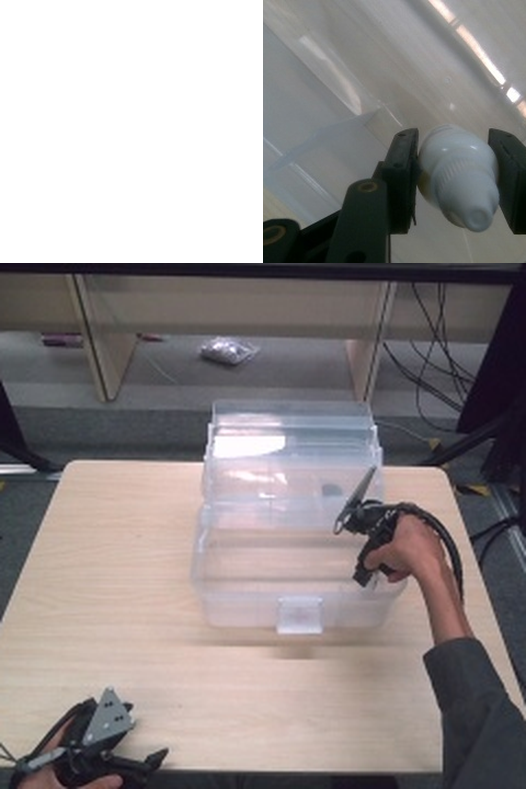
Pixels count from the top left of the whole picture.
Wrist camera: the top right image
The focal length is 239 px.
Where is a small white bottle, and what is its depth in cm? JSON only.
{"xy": [458, 182], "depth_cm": 7.4}
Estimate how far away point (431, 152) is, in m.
0.088
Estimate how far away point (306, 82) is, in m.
0.177
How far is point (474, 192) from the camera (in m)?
0.071
